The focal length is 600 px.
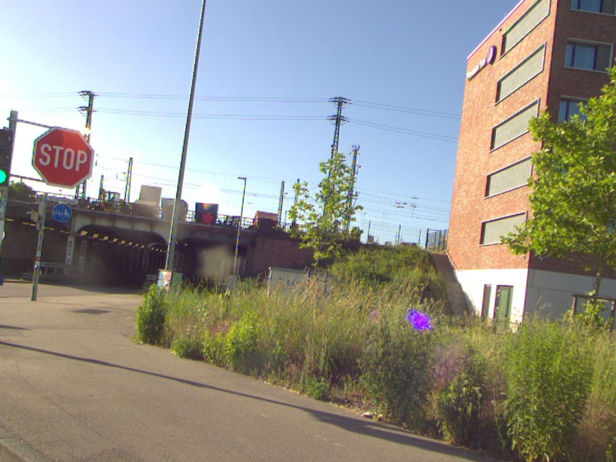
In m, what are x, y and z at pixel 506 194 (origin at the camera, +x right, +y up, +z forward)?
(11.92, 2.07, 36.59)

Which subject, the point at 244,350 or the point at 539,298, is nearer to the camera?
the point at 244,350

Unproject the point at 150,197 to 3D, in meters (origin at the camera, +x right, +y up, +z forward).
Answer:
(-13.43, 2.74, 50.61)

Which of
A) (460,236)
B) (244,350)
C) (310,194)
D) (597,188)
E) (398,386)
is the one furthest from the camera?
(460,236)

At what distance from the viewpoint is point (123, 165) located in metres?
9.58

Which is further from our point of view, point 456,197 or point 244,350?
point 456,197

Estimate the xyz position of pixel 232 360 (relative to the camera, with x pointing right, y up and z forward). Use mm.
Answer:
(-1058, -1739, 8200)

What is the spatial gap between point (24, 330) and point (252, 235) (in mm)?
36853

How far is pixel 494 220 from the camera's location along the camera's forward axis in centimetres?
3784

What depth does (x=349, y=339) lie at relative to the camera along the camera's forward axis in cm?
818

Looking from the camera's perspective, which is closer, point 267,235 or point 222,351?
point 222,351

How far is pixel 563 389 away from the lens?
492 cm

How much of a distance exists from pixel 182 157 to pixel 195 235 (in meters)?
32.5

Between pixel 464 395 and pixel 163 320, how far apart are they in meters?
6.16

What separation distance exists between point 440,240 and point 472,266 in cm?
855

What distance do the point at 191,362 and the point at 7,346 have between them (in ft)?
8.83

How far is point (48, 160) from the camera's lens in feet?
30.1

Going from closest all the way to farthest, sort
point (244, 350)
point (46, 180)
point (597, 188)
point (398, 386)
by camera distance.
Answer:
1. point (398, 386)
2. point (244, 350)
3. point (46, 180)
4. point (597, 188)

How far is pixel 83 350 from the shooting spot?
8.88 m

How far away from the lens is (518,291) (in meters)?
32.9

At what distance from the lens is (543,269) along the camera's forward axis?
32123mm

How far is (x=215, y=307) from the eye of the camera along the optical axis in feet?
37.6

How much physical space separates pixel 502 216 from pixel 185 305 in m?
28.7
